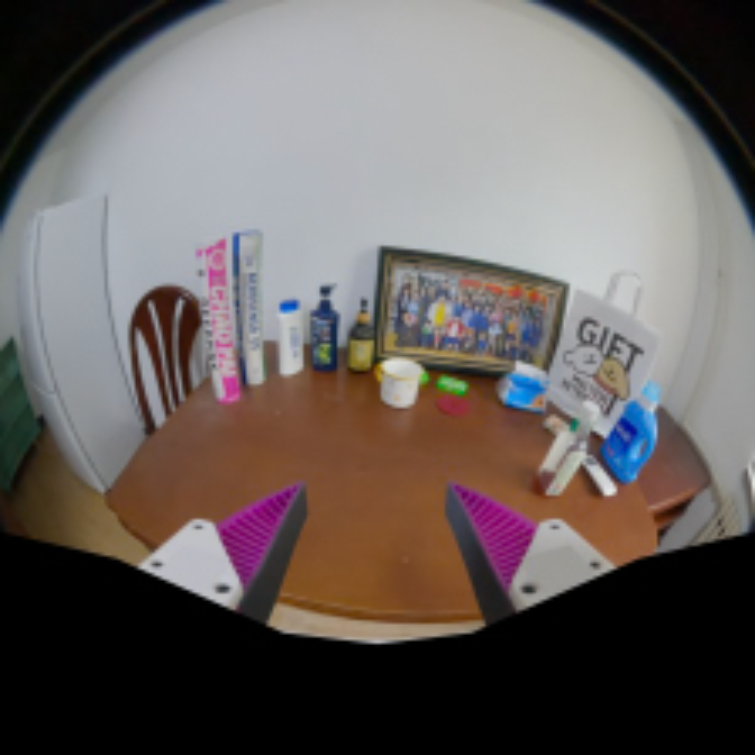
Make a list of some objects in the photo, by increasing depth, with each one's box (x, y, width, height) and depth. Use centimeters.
pink and white box: [195, 239, 44, 165], 50.6 cm
white gift bag: [549, 273, 112, 162], 60.9 cm
white mug: [374, 357, 51, 51], 65.9 cm
white bottle: [280, 300, 23, 78], 71.0 cm
blue tissue pack: [499, 361, 50, 54], 72.7 cm
dark blue pump bottle: [310, 283, 30, 88], 74.0 cm
red coaster: [435, 394, 34, 21], 74.5 cm
framed group photo: [374, 246, 196, 128], 82.9 cm
wooden chair: [128, 286, 74, 149], 88.4 cm

